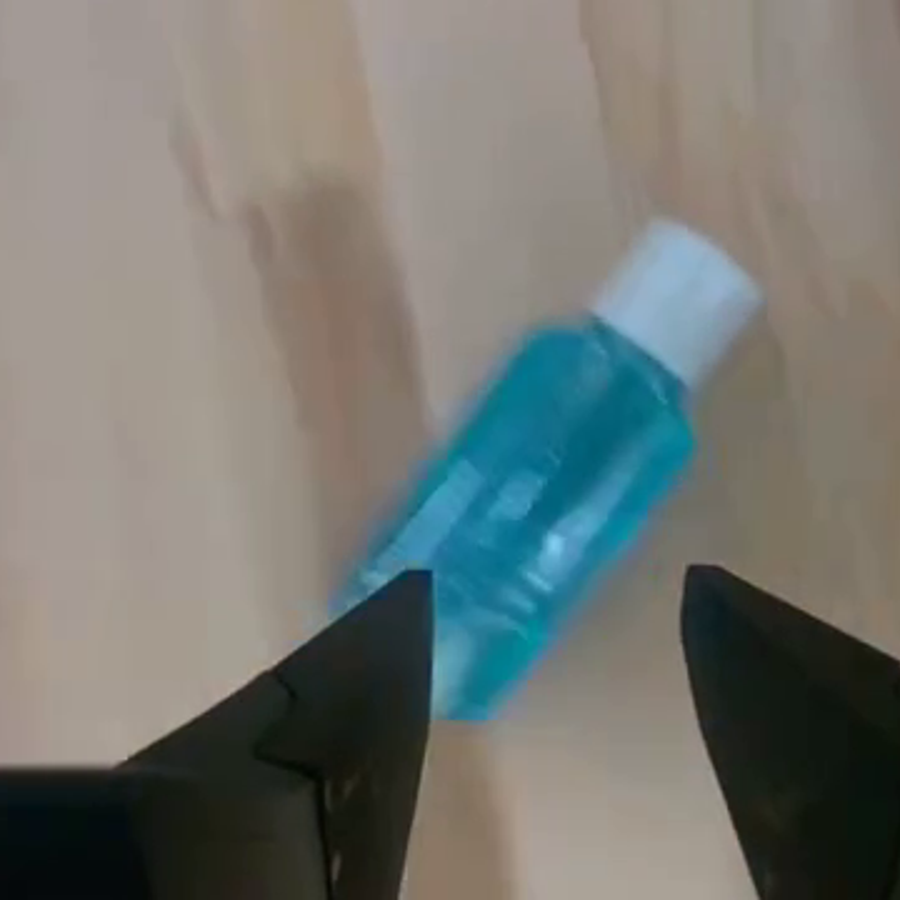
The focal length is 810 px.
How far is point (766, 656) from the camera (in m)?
0.08
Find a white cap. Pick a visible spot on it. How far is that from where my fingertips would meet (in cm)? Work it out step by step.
Where the fingertips would meet: pixel (567, 599), depth ≈ 11.0 cm
White cap: pixel (678, 301), depth ≈ 13.9 cm
Forward = object depth - fingertip depth = 13.9 - 11.0 = 2.9 cm
Right of the fingertips ≈ 2.2 cm
Down from the fingertips ≈ -4.6 cm
Total distance = √(forward² + right² + down²) = √(2.9² + 2.2² + (-4.6)²) = 5.9 cm
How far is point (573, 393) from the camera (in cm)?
13.6
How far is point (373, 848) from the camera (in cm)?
7.3
